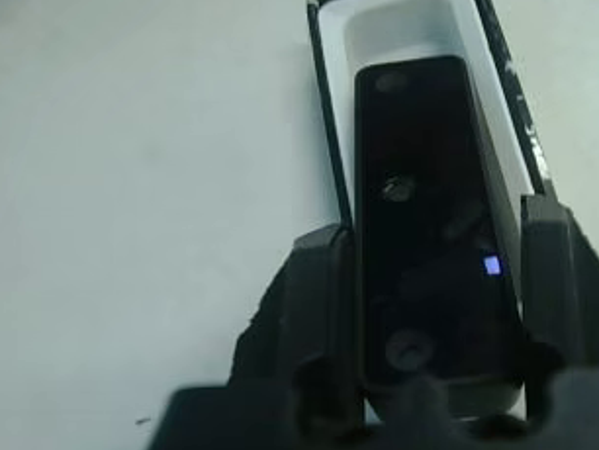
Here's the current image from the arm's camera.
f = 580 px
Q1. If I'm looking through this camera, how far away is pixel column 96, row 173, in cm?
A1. about 19.0 cm

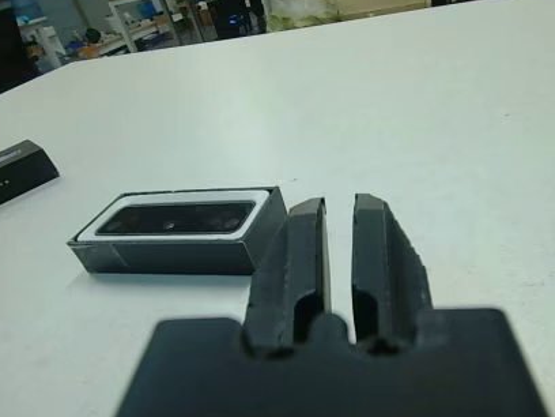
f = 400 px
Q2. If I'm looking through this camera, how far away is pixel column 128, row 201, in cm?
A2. about 25.2 cm

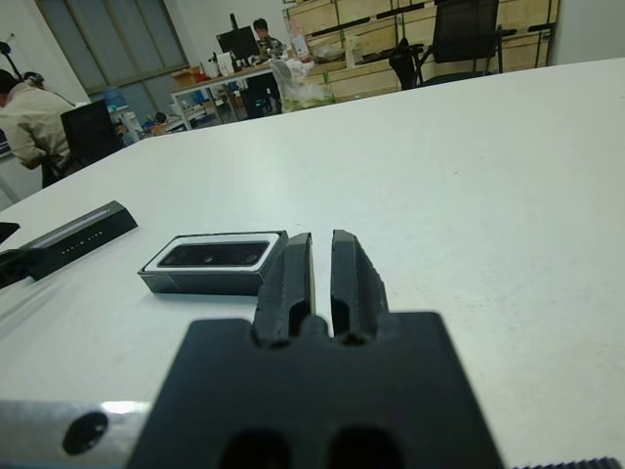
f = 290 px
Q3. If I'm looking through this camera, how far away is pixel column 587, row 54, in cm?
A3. about 181.9 cm

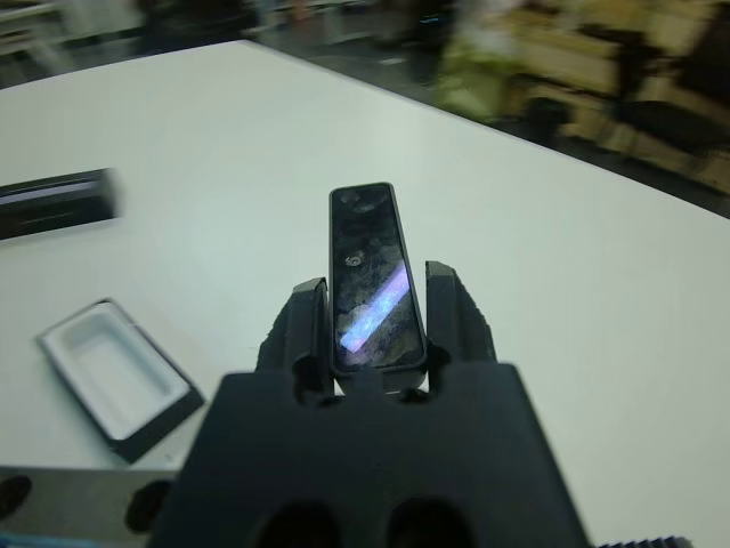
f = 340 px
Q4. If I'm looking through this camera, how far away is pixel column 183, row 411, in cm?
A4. about 19.8 cm

